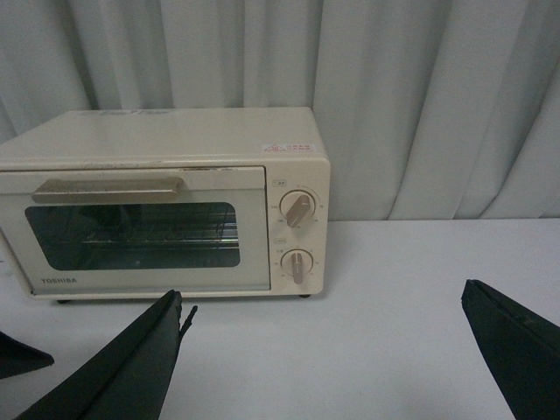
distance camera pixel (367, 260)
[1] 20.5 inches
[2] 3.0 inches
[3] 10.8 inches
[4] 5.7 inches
[1] 20.5 inches
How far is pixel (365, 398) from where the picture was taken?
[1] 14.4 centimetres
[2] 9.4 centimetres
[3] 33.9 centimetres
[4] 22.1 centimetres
[3] 33.9 centimetres
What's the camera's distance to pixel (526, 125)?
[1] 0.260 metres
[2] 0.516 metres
[2] 0.516 metres
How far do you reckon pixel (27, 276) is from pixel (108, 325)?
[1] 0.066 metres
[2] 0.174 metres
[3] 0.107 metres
[3] 0.107 metres
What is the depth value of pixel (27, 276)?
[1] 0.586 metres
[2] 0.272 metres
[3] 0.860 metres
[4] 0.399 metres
[4] 0.399 metres
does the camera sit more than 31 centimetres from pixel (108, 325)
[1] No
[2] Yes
[2] Yes
